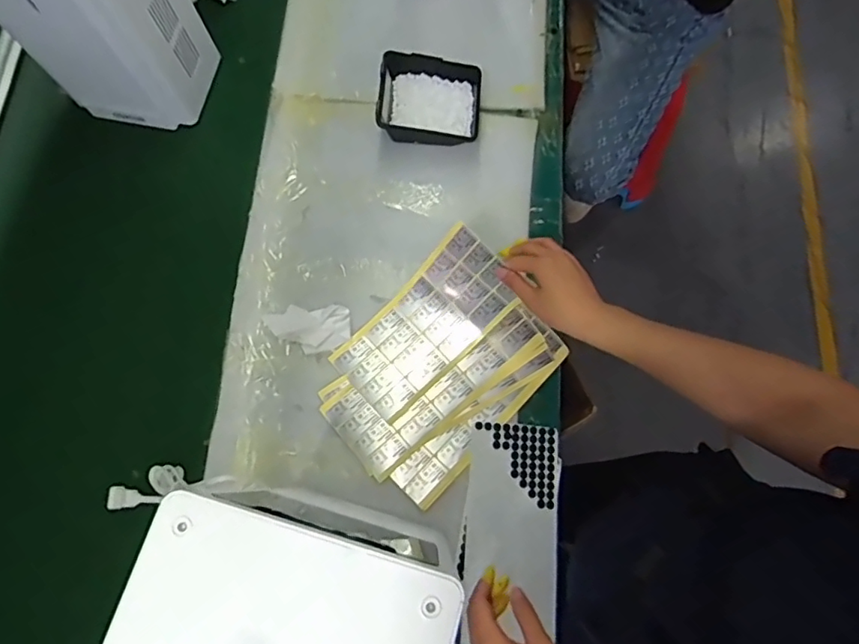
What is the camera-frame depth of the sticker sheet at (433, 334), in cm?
69.8
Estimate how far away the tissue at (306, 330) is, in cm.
73.0
